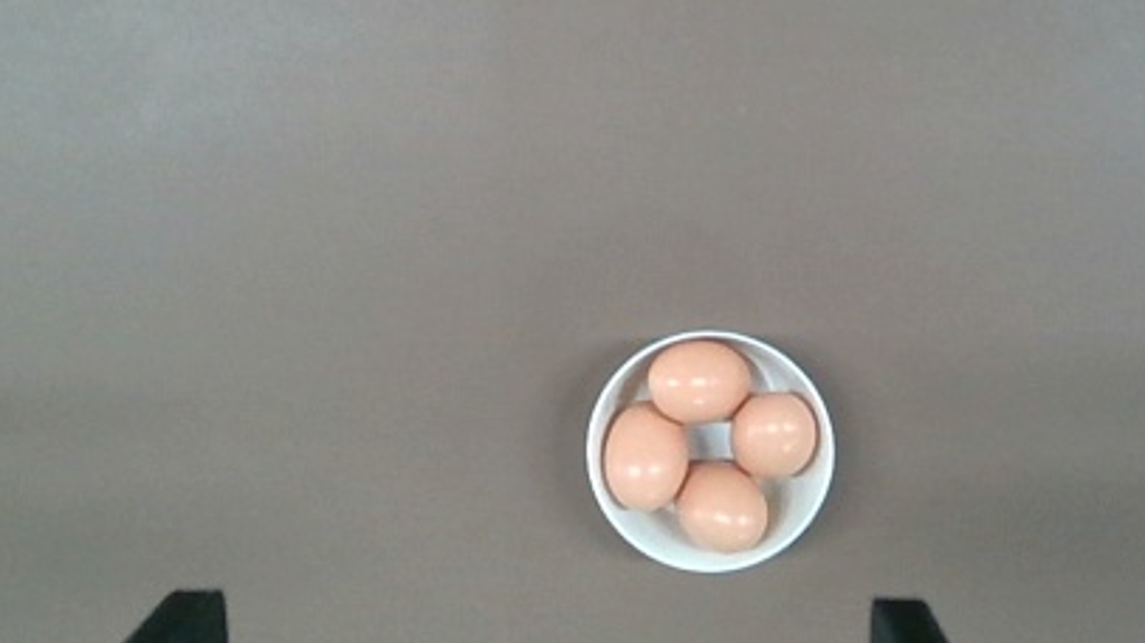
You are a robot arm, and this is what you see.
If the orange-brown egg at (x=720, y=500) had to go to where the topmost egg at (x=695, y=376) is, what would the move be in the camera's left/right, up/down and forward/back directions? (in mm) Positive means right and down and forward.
(-12, -60, -1)
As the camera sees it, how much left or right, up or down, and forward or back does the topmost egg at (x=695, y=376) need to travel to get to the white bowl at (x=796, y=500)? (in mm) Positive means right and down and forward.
(+51, +64, +16)
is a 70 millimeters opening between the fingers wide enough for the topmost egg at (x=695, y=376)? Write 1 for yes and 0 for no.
1
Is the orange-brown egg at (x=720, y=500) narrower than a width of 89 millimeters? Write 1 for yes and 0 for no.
1
